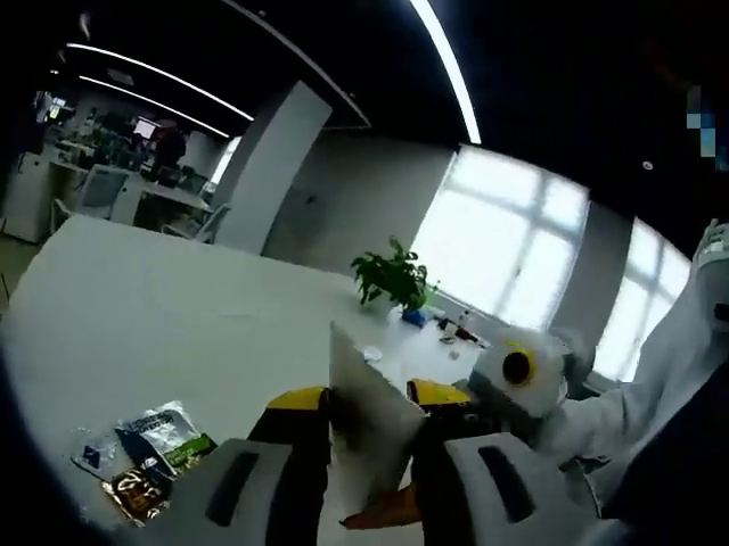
Measured from the camera, the potted plant at pixel (393,275) is forty-one inches away.
Relative to the camera, the spot at pixel (231,135) sits at a depth of one hundred seventy-four inches.
The estimated distance from the white table at pixel (171,319) to the potted plant at pixel (393,275) is thirty-four inches.
